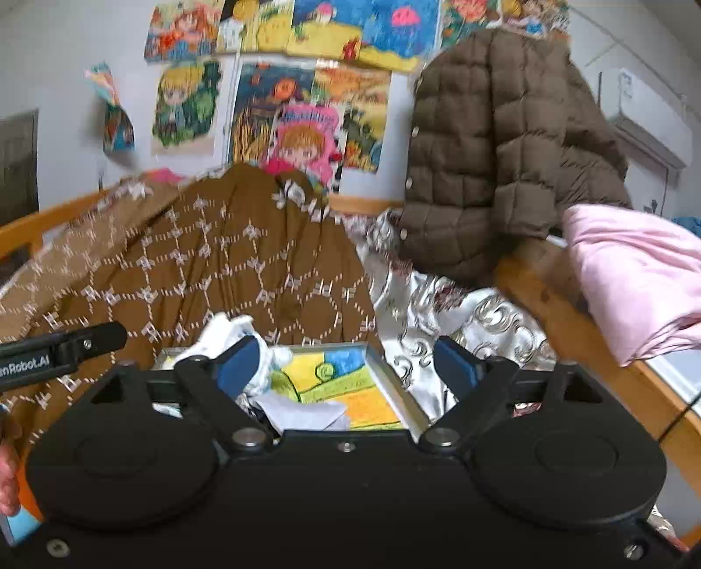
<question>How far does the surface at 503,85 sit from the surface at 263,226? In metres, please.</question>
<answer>0.614m</answer>
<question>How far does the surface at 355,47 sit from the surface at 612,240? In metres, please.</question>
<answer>1.044m</answer>
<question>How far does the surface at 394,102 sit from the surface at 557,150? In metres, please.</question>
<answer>0.689m</answer>
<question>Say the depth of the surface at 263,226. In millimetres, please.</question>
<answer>646mm</answer>
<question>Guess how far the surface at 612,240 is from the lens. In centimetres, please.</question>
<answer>36.9cm</answer>
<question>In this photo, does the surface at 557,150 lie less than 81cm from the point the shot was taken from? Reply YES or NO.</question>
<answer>YES</answer>
